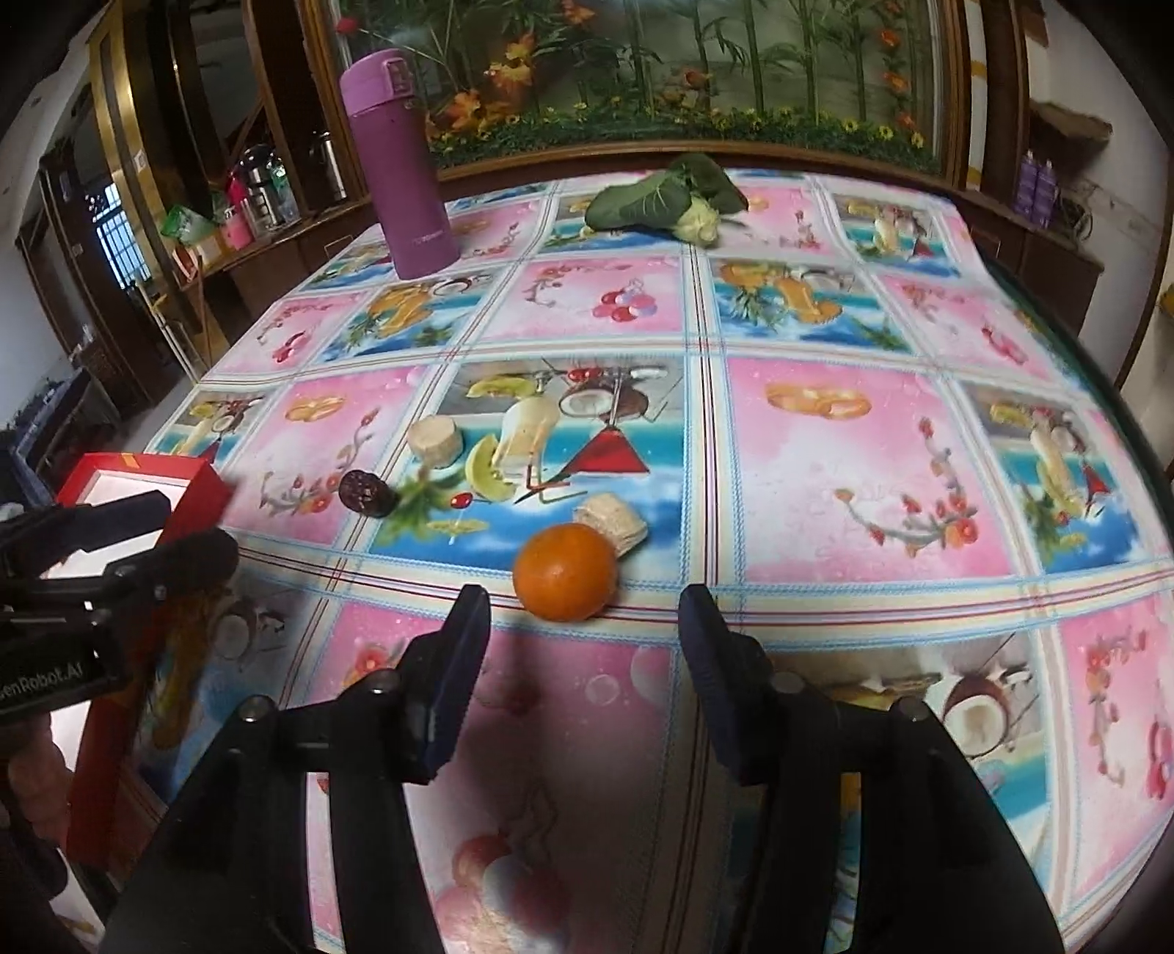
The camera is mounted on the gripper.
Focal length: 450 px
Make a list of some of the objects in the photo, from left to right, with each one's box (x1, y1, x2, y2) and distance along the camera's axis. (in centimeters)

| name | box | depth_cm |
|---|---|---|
| pink bottle | [220, 205, 254, 251] | 112.6 |
| metal kettle | [238, 145, 286, 234] | 103.3 |
| purple thermos bottle | [340, 48, 459, 279] | 25.3 |
| beige cut food piece | [406, 415, 463, 468] | 18.9 |
| orange fruit | [513, 523, 618, 622] | 12.5 |
| beige cut food piece | [573, 492, 648, 557] | 14.2 |
| green leafy vegetable | [585, 170, 692, 231] | 32.1 |
| green leafy vegetable | [668, 153, 748, 215] | 30.1 |

